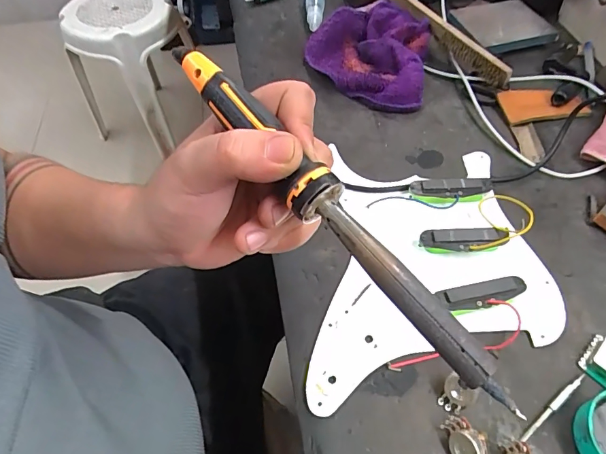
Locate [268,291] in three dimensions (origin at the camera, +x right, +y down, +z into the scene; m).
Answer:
(-0.048, 0.095, 0.615)

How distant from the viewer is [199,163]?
211 mm

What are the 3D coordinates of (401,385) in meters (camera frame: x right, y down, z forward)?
(0.076, 0.121, 0.310)

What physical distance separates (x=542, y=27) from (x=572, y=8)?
0.101 metres

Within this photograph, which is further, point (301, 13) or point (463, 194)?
point (301, 13)

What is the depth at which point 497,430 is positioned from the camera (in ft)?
0.947

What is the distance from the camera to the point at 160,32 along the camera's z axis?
117.7cm

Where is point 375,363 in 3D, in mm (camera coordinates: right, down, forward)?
(58, 107, 321)

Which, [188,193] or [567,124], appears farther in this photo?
[567,124]

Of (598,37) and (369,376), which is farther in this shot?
(598,37)

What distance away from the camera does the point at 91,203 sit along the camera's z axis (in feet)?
1.004

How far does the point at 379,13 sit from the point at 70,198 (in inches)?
18.01

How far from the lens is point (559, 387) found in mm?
299

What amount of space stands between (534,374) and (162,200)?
298 mm

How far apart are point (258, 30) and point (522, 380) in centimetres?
54.5

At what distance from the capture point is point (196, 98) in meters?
1.638

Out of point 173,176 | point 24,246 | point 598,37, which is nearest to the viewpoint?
point 173,176

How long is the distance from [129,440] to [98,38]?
3.825ft

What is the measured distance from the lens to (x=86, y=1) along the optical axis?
1255 millimetres

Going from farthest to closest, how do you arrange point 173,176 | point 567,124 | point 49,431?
point 567,124, point 49,431, point 173,176

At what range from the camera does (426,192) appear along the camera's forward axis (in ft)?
1.289

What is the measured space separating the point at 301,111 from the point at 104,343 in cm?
27.0

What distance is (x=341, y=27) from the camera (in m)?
0.546
